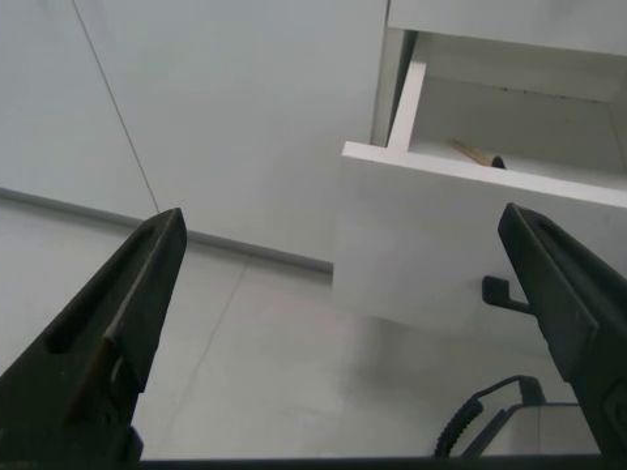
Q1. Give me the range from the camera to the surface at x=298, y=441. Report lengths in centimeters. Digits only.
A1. 69.5

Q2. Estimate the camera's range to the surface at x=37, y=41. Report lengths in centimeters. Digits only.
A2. 59.2

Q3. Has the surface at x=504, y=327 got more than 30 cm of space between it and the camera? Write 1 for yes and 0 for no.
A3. 1

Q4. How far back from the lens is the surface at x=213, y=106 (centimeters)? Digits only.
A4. 59.9

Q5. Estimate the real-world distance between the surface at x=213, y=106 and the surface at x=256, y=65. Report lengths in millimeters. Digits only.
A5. 98

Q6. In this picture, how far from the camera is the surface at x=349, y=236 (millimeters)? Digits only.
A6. 383

